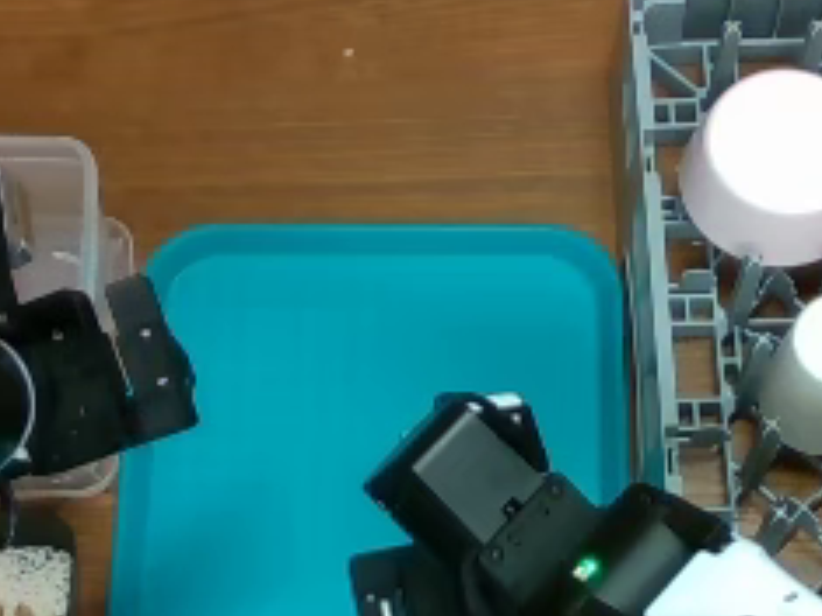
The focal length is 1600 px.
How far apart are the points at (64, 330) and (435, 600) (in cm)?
21.5
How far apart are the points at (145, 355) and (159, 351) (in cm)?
0.6
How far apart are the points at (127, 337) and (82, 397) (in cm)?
3.4
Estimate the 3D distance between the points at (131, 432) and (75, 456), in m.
0.026
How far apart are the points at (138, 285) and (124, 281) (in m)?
0.006
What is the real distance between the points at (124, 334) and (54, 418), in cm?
4.6
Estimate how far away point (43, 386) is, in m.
0.638
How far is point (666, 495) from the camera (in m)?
0.601
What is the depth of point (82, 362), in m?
0.644
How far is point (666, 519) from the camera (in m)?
0.593
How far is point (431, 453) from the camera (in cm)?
63.0
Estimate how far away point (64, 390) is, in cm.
64.6
